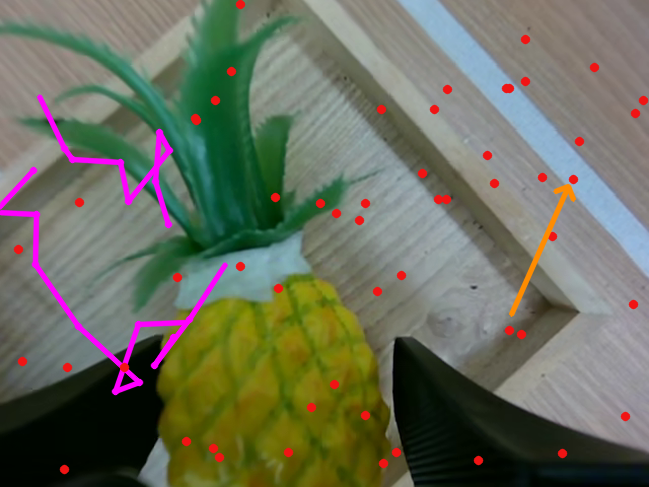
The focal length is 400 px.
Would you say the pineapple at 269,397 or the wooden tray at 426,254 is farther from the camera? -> the wooden tray
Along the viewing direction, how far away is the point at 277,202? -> roughly 95 mm
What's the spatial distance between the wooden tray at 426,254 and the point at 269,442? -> roughly 84 mm
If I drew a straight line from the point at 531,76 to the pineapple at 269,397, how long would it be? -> roughly 148 mm
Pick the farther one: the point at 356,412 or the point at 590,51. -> the point at 590,51
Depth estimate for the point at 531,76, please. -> roughly 149 mm
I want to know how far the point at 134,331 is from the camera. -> roughly 135 mm
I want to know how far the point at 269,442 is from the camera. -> roughly 78 mm
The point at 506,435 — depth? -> roughly 61 mm
